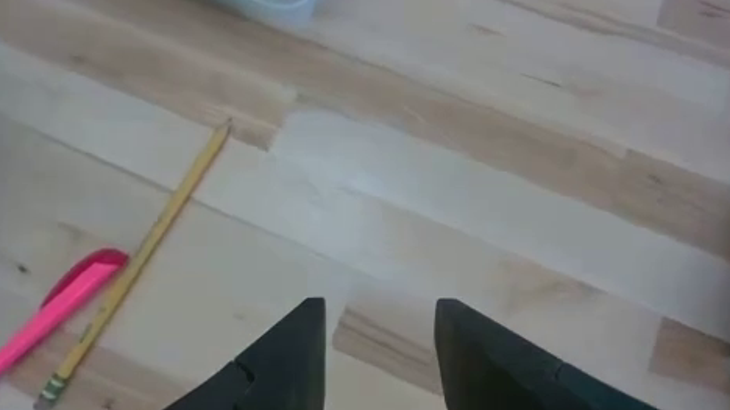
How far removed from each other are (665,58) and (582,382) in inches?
12.76

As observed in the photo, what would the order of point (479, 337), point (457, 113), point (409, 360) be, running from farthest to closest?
point (457, 113) > point (409, 360) > point (479, 337)

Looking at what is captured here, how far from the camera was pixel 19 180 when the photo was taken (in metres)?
0.29

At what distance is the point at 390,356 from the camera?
26.8 cm

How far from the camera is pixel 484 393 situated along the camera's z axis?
81 millimetres

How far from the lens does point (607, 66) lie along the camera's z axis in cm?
32.7

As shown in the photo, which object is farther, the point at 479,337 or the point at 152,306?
the point at 152,306

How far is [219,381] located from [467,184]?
0.25 metres

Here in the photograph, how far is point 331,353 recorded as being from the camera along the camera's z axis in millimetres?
267

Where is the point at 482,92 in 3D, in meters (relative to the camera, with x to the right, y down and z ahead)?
(0.071, -0.068, 0.319)

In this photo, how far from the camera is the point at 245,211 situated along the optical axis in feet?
0.95

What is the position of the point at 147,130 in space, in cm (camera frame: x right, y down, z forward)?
(-13.3, -4.6, 30.4)

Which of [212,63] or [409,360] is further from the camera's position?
[212,63]

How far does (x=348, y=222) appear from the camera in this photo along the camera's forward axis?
29.0 centimetres

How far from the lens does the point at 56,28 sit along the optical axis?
325mm

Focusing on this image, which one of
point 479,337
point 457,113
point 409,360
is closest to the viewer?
point 479,337

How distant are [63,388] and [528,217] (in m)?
0.27

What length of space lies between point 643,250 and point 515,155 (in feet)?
0.29

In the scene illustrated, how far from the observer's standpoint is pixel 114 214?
287mm

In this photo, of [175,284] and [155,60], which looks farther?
[155,60]

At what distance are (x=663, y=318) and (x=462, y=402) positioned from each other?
0.779 feet

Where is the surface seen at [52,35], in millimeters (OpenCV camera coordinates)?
(-204, -111, 323)

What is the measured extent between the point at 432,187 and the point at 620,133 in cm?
11.8
